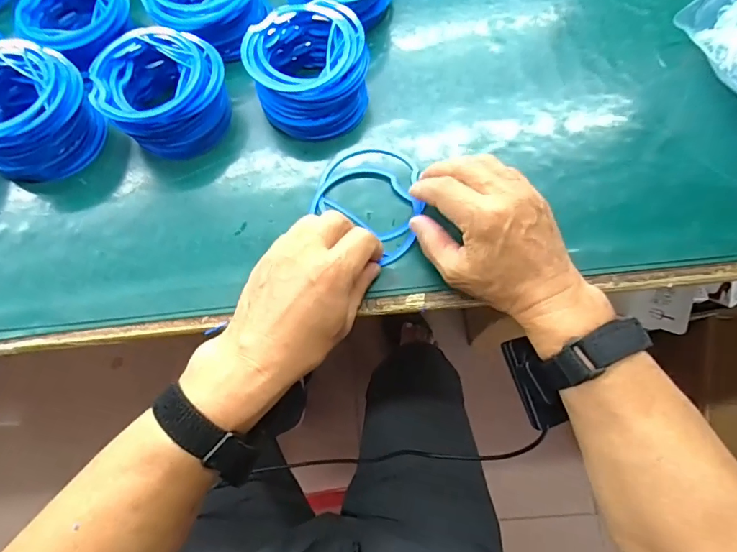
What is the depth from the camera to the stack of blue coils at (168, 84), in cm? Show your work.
Edges: (88, 96), (228, 96)
Actual size across the line of sight ~ 12.7 cm
Size in the image = 228 - 88 = 140 px
Focal length ~ 460 px
Depth = focal length * actual size / size in the image = 460 * 12.7 / 140 = 41.7 cm
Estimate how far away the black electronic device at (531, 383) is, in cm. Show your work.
Edges: (514, 338), (552, 427)
Actual size across the line of sight ~ 7.4 cm
Size in the image = sqrt((552 - 514)**2 + (427 - 338)**2) = 97 px
Depth = focal length * actual size / size in the image = 460 * 7.4 / 97 = 35.1 cm
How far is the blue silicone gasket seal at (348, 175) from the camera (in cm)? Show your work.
Edges: (322, 174), (415, 241)
Actual size across the line of sight ~ 10.0 cm
Size in the image = sqrt((415 - 322)**2 + (241 - 174)**2) = 115 px
Depth = focal length * actual size / size in the image = 460 * 10.0 / 115 = 40.0 cm
